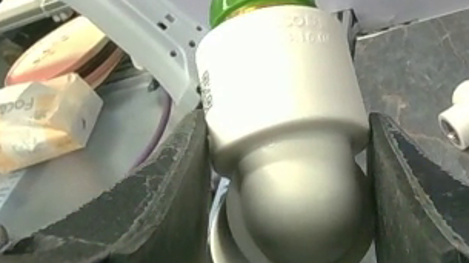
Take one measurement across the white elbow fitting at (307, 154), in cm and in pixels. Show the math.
Real span ≈ 2.8 cm
Opposite edges: (214, 162), (358, 151)
Span in the image = √((358 - 214)² + (162 - 151)²) = 144 px
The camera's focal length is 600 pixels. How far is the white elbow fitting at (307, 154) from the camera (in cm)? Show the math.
Depth = focal length × real span / span in the image = 600 × 2.8 / 144 = 11.7 cm
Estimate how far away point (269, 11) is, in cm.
14.4
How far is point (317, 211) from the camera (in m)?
0.121
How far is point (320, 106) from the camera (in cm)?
13.0
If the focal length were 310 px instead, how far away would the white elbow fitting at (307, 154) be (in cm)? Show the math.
Depth = focal length × real span / span in the image = 310 × 2.8 / 144 = 6.0 cm
